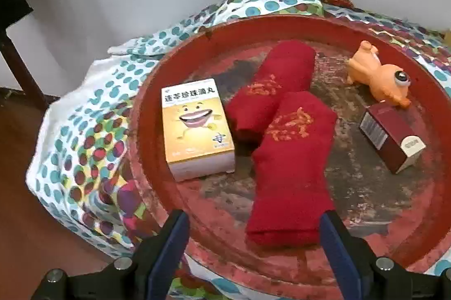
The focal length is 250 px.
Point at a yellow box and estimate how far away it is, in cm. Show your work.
Pixel: (199, 148)
Opposite edges: (163, 134), (227, 124)
Size in the image = √((227 − 163)² + (134 − 124)²) = 65 px
True size ≈ 5.1 cm
Distance from the camera = focal length × true size / size in the image = 250 × 5.1 / 65 = 19.6 cm
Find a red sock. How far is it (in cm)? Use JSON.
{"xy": [293, 198], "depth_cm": 13.9}
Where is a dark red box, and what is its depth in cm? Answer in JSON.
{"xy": [393, 138], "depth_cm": 18.8}
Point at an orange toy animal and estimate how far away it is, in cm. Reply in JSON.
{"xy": [388, 83], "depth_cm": 21.9}
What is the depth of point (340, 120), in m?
0.237
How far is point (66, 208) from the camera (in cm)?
32.1
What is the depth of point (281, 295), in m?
0.114
